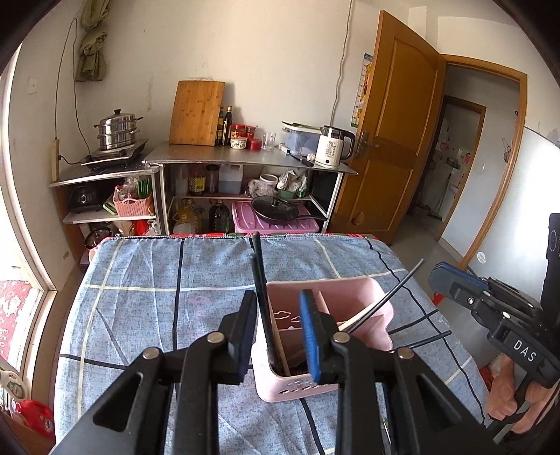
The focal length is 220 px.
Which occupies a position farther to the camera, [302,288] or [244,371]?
[302,288]

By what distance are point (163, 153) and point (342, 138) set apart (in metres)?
0.98

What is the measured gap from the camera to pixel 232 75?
106.2 centimetres

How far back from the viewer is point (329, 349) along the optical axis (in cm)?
7.3

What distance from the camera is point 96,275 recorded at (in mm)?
316

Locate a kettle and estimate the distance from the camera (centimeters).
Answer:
(333,145), 107.7 centimeters

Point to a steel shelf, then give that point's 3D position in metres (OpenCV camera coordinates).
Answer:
[245,159], at (-0.162, -0.418, 1.051)

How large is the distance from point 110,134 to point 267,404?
50.75 inches

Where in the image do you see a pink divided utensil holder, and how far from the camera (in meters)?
[354,289], 0.252 meters

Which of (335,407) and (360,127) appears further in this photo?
(360,127)

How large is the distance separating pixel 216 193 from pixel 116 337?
1.25 m

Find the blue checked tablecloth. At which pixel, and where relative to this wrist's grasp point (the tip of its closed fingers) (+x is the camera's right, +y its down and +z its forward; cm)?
(151,280), offset (-23.6, 3.9, 22.0)

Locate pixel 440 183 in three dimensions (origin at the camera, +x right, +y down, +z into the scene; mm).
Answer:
(2840, -997, 2860)

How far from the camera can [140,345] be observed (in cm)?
24.2

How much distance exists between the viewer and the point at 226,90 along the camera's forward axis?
1113 millimetres

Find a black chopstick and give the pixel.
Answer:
(256,270)

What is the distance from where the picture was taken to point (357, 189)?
142.2 cm

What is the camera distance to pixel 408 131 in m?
1.22

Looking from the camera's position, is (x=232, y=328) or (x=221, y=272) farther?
(x=221, y=272)

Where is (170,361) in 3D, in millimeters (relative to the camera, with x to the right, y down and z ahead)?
(-40, 45, 64)

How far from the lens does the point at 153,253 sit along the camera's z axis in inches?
15.76

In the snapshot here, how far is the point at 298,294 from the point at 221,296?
0.570 feet

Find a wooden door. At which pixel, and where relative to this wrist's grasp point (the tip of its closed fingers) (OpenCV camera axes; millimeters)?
[392, 133], offset (803, -780, 1074)
